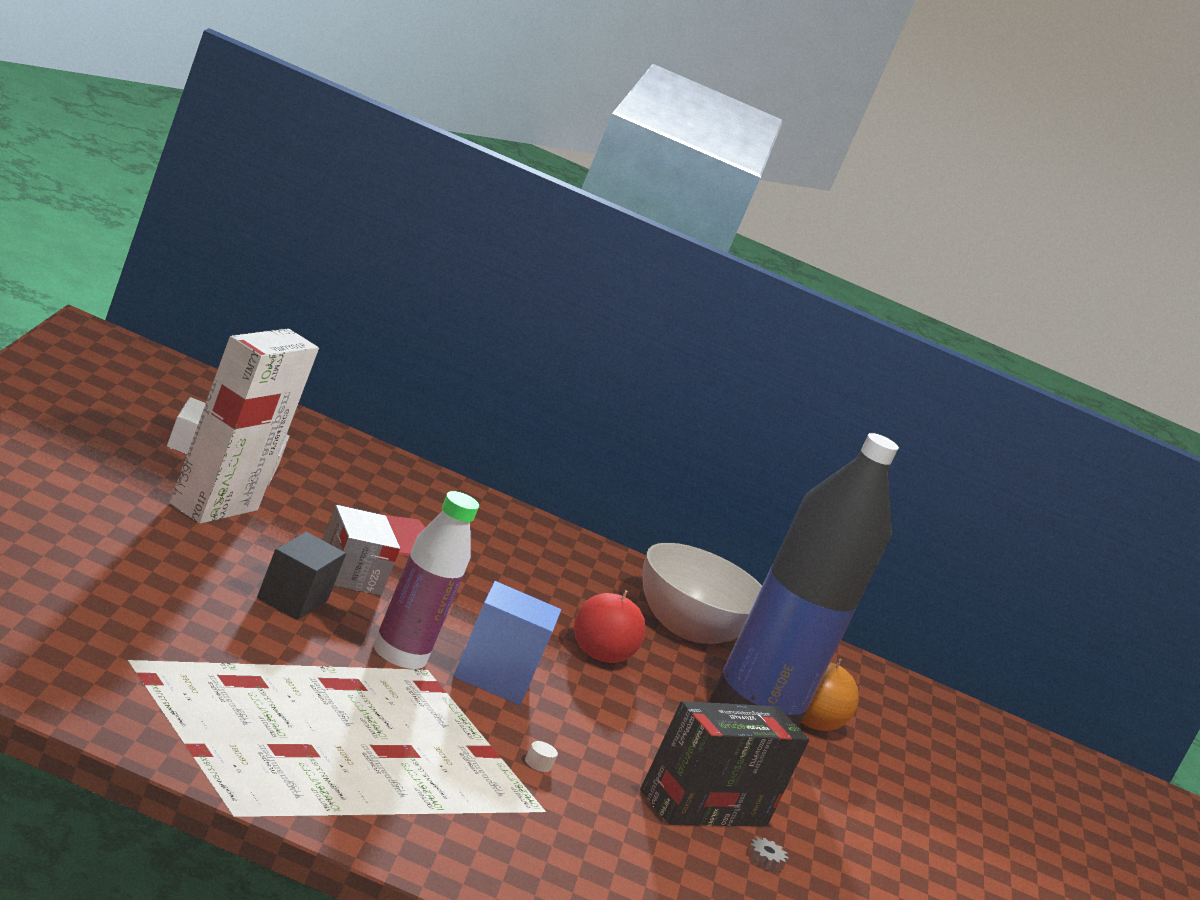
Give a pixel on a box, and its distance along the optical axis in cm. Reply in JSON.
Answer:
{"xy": [723, 764], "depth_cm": 199.1}

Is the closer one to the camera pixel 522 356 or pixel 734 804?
pixel 734 804

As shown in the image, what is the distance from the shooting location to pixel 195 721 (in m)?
1.848

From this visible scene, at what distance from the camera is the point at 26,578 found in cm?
195.0

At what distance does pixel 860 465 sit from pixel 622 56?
4773 millimetres

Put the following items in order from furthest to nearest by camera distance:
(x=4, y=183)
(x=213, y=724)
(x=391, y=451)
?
(x=4, y=183) → (x=391, y=451) → (x=213, y=724)

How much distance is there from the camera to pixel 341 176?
2.673m

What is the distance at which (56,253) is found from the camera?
4481 millimetres

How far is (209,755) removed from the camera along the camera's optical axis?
5.940 feet

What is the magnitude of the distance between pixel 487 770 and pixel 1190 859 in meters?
0.806

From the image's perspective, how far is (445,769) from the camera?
1.933m

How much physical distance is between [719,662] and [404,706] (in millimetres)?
443

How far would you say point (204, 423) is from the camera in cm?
214.9

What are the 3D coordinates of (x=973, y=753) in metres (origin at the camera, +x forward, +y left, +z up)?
(2.381, -0.380, -0.309)

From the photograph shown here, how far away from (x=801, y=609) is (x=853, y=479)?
130 mm

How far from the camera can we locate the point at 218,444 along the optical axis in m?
2.144

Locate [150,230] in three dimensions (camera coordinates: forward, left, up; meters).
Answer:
(2.726, 0.523, 0.256)

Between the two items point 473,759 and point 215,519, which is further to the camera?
point 215,519
